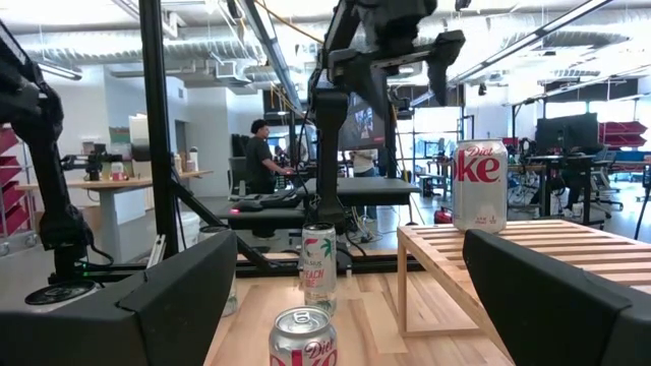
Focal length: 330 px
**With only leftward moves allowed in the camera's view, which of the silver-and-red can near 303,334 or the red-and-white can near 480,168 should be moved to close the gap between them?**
the red-and-white can

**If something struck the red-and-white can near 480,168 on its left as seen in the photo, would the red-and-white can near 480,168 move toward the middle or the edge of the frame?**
the edge

